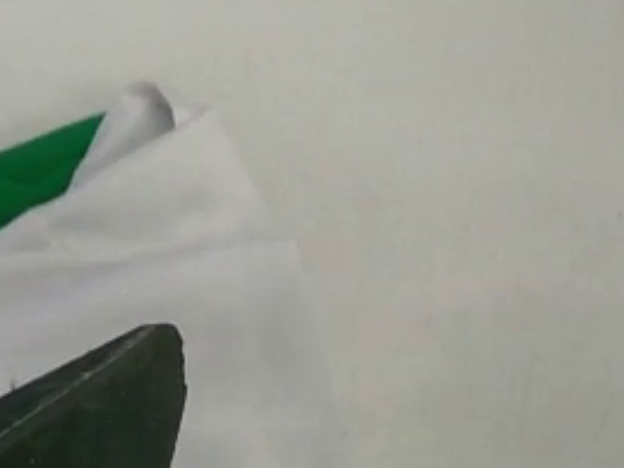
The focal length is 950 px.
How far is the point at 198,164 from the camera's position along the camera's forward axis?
377mm

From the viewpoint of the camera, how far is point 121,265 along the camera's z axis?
0.368 m

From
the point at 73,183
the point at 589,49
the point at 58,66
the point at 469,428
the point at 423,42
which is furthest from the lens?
the point at 589,49

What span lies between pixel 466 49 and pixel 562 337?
200 millimetres

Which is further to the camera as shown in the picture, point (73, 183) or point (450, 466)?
point (450, 466)

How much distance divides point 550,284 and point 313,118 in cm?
18.5

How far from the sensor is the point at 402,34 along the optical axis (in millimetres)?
599

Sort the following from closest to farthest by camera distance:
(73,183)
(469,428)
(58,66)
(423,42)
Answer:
(73,183), (58,66), (469,428), (423,42)

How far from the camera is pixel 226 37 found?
0.542m

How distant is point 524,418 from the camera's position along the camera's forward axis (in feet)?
1.810

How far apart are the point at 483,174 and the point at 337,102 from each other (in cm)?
10.6

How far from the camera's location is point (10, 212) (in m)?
0.380

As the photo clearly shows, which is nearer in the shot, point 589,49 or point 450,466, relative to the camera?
point 450,466

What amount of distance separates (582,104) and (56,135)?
39.1 cm

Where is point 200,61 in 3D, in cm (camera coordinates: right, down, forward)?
(-5.9, -9.4, 53.1)

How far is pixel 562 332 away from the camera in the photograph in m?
0.584

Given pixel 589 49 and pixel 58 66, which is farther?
pixel 589 49

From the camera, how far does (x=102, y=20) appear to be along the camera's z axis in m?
0.513

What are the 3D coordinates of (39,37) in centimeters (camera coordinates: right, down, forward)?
(-13.3, -9.7, 49.6)

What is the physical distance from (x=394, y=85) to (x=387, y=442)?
21.8 centimetres

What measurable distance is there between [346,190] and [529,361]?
15.3cm

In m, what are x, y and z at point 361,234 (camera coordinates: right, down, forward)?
(0.029, 0.000, 0.541)

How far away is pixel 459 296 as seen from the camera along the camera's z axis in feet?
1.833
